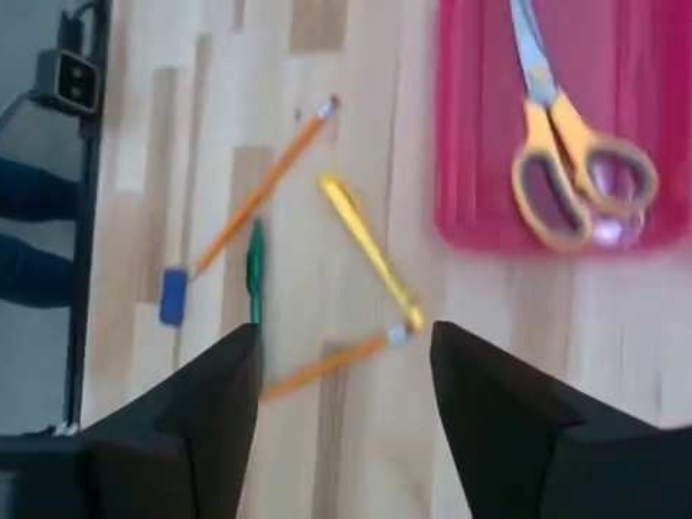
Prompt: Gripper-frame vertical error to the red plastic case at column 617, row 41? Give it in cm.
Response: 8.4 centimetres up

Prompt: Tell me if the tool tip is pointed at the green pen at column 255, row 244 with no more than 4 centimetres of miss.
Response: nope

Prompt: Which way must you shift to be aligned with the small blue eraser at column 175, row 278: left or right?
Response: left

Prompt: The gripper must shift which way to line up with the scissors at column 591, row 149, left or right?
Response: right

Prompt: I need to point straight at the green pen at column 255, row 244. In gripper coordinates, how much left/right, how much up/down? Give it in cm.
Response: 4.0 centimetres to the left; 6.3 centimetres down

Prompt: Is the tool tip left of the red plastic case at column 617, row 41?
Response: yep

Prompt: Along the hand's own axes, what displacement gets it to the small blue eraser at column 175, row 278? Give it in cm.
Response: 11.0 centimetres to the left; 9.8 centimetres down; 27.0 centimetres forward

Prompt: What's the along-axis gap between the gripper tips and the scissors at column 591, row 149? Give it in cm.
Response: 20.6 centimetres

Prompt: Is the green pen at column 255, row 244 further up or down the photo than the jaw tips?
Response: up

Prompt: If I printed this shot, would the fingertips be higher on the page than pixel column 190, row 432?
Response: yep

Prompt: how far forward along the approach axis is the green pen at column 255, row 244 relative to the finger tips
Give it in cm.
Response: 26.0 centimetres

